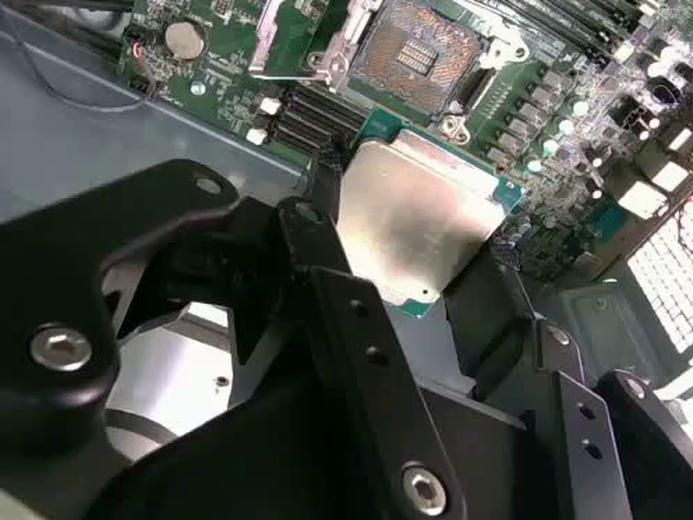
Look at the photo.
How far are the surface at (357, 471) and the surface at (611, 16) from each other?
11.2 in

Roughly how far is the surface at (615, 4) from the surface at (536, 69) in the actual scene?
1.9 in

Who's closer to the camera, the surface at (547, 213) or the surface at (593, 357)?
The surface at (593, 357)

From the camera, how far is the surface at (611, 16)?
10.6 in

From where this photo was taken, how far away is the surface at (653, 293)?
11.5 in

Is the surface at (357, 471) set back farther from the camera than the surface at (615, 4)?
No

